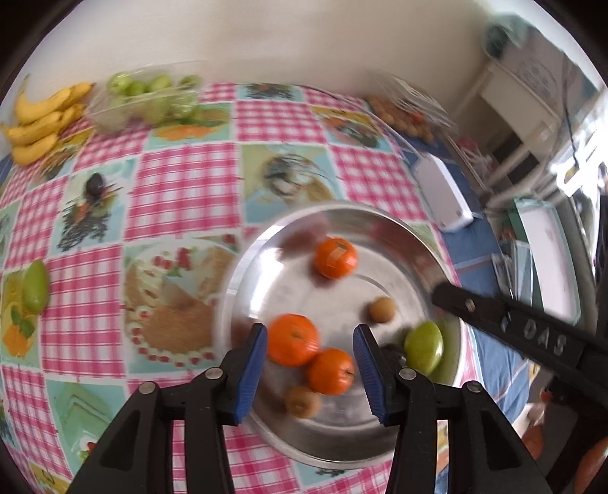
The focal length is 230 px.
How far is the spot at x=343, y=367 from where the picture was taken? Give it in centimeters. 16.0 centimeters
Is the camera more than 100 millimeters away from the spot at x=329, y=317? yes
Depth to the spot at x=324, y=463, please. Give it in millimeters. 126 millimeters
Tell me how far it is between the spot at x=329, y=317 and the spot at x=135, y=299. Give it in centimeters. 17.6 centimeters
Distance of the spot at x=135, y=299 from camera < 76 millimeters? no
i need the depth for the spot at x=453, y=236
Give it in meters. 0.303 meters
